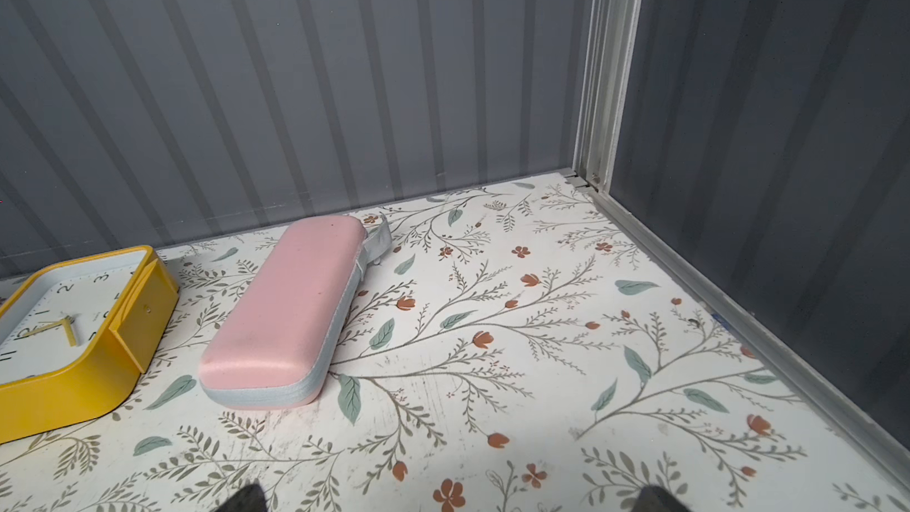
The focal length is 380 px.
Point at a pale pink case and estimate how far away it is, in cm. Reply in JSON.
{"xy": [265, 360], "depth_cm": 22.3}
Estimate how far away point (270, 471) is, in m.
0.216
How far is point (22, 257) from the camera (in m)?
0.417
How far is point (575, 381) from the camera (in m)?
0.247
